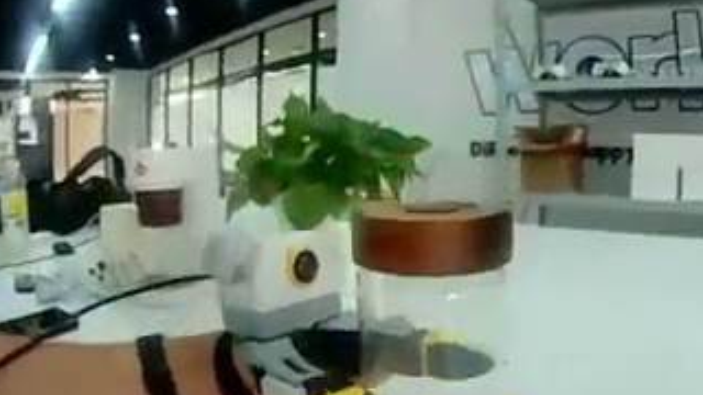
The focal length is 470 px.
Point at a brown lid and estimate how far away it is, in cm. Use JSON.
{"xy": [453, 238], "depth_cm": 19.2}
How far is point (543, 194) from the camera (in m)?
2.252
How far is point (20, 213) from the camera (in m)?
0.710
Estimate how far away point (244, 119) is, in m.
5.553
